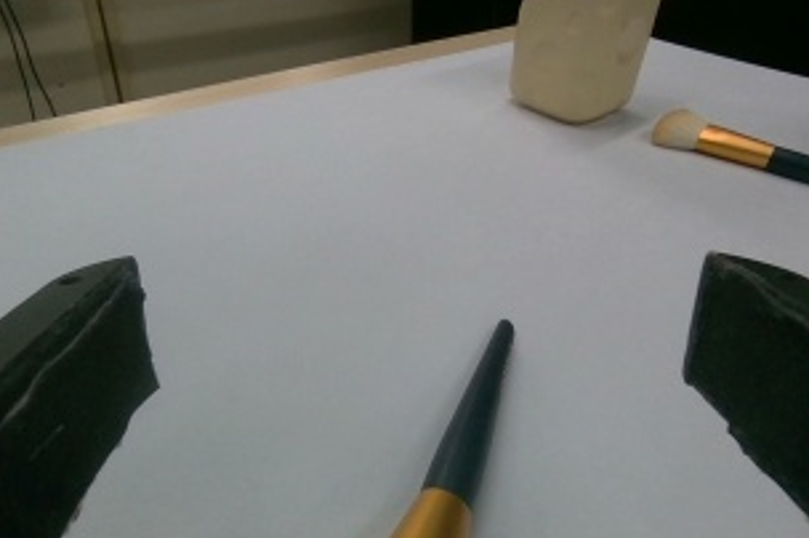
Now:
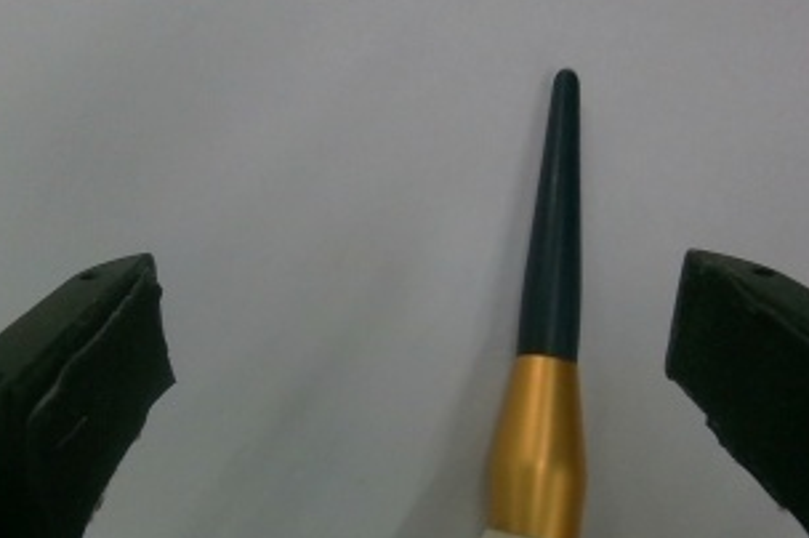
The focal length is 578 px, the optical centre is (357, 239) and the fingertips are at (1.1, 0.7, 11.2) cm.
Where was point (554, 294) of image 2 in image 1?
[463, 435]
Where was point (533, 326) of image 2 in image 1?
[442, 464]
